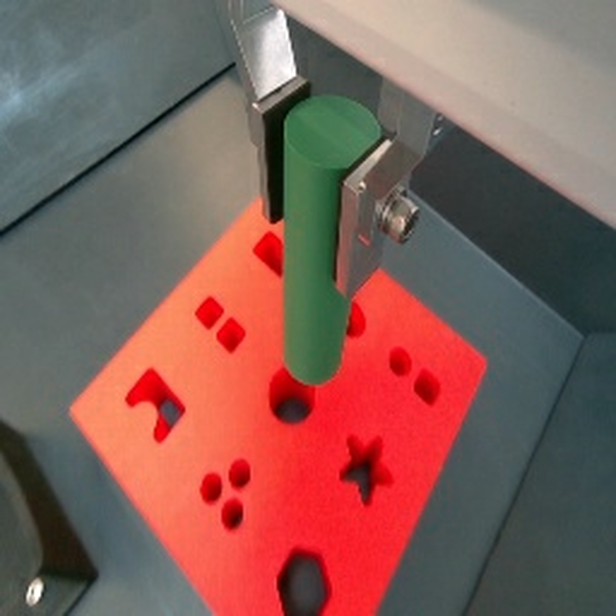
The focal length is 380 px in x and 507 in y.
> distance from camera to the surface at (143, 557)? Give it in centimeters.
28 centimeters
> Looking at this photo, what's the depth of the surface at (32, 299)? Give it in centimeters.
36 centimeters
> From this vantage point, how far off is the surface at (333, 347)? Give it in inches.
7 inches
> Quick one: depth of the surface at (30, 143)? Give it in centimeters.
40 centimeters
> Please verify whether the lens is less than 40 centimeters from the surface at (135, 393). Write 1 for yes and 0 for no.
1
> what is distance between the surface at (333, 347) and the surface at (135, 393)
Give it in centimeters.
18 centimeters
